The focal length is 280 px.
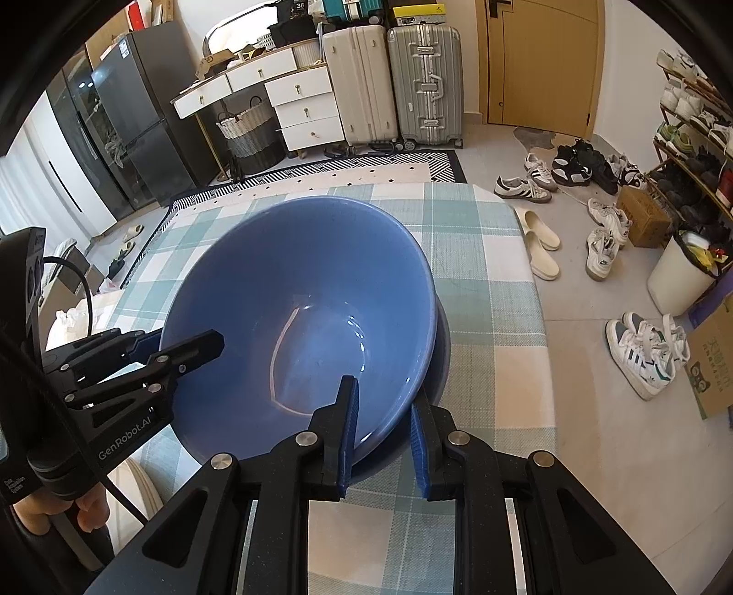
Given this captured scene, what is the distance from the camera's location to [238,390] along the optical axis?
7.13 inches

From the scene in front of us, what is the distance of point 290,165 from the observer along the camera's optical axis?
156.6cm

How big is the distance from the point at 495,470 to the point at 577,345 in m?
0.87

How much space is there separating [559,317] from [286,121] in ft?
5.70

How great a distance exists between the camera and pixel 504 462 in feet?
0.23

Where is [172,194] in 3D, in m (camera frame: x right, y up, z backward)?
(-1.717, 1.013, -1.680)

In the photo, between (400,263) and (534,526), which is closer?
(534,526)

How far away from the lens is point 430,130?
4.361 feet

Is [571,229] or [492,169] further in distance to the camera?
[492,169]

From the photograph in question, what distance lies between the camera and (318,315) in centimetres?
21.6

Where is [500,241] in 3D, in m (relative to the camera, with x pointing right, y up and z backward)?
(0.158, 0.099, -0.338)

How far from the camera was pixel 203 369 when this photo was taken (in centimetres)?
16.7

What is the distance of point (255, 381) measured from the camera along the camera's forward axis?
193 millimetres

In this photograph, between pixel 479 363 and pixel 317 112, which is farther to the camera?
pixel 317 112

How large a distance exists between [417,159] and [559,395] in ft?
4.40

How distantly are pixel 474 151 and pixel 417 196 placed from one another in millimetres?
1352

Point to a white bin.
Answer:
[683,275]

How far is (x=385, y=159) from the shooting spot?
1414 mm
